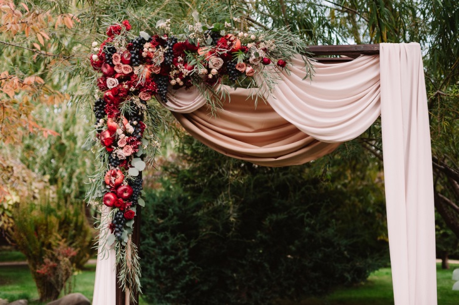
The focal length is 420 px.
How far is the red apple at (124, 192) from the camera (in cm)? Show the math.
Opposite edges: (116, 192), (133, 192)
True span: about 8.6 cm
Span in pixels = 133 - 116 = 17 px
Depth = focal length * true span / span in pixels = 420 * 8.6 / 17 = 212.5 cm
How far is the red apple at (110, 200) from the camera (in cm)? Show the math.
Opposite edges: (110, 192), (110, 207)
True span: about 7.7 cm
Span in pixels = 207 - 192 = 15 px
Depth = focal length * true span / span in pixels = 420 * 7.7 / 15 = 215.6 cm
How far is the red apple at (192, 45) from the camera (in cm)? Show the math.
Opposite edges: (184, 43), (197, 49)
True span: about 7.7 cm
Span in pixels = sqrt((197 - 184)^2 + (49 - 43)^2) = 14 px
Depth = focal length * true span / span in pixels = 420 * 7.7 / 14 = 231.0 cm
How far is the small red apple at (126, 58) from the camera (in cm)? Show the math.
Opposite edges: (126, 49), (126, 64)
True span: about 7.6 cm
Span in pixels = 64 - 49 = 15 px
Depth = focal length * true span / span in pixels = 420 * 7.6 / 15 = 212.8 cm
